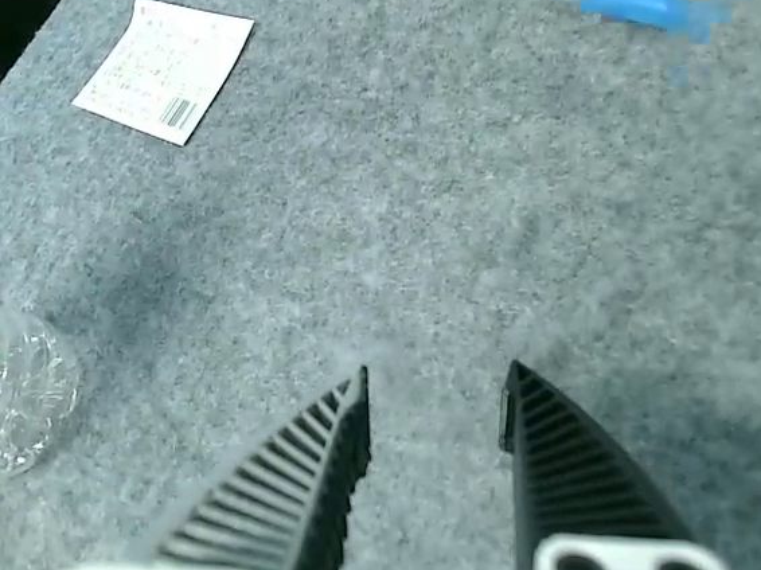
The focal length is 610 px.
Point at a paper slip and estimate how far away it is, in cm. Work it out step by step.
Pixel: (168, 66)
Endpoints: (128, 125), (198, 11)
Size in the image = √((198 - 128)² + (125 - 11)²) = 134 px
Actual size ≈ 6.3 cm
Distance = focal length · actual size / size in the image = 610 · 6.3 / 134 = 28.7 cm
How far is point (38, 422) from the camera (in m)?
0.23
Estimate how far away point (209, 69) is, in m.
0.27
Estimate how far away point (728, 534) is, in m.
0.14
